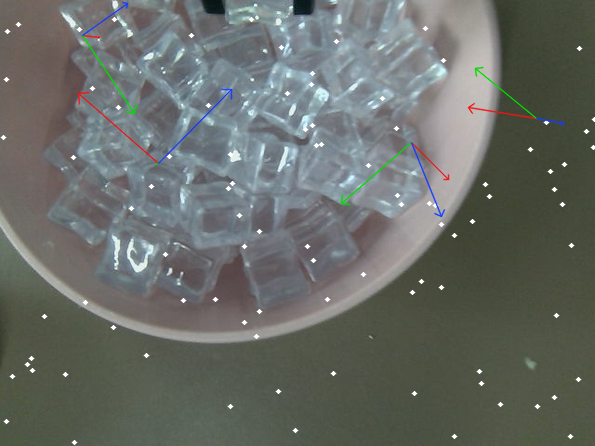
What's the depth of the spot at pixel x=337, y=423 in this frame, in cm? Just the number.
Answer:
23.5
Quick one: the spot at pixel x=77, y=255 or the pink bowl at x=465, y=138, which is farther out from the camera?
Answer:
spot at pixel x=77, y=255
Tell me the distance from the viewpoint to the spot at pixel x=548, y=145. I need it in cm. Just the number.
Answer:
24.0
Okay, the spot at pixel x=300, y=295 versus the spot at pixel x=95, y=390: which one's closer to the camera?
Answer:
spot at pixel x=300, y=295
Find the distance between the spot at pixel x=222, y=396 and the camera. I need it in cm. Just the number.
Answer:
24.2
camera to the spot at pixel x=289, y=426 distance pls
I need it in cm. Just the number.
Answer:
23.7
